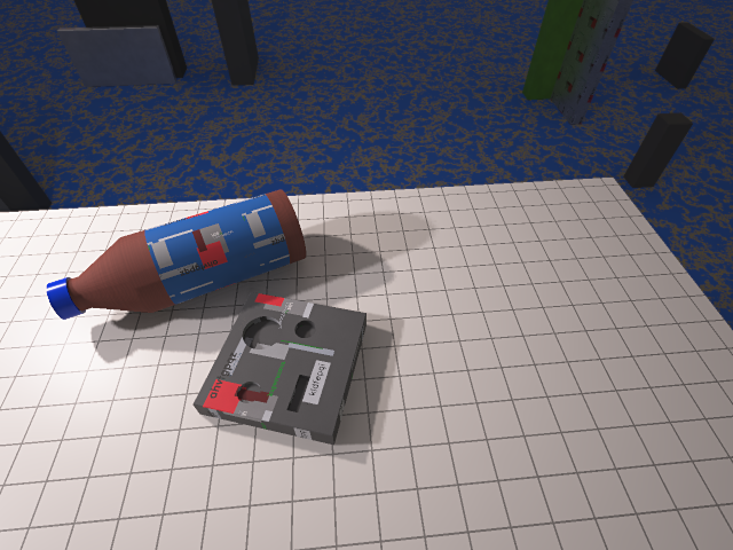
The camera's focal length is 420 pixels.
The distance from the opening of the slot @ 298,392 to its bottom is 0.4cm.
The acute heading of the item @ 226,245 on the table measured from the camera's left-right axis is 27°.
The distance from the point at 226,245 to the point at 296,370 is 11.2cm.
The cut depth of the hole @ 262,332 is 0.6cm.
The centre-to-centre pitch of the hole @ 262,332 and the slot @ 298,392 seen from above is 5.9cm.
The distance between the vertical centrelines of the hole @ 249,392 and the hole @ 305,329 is 6.1cm.
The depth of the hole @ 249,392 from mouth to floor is 0.3cm.
